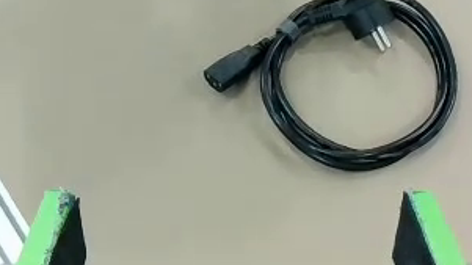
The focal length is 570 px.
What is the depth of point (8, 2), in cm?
51.4
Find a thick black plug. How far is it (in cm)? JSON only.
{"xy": [367, 18], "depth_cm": 43.5}
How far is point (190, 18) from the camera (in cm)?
48.6
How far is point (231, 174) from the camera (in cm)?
42.1
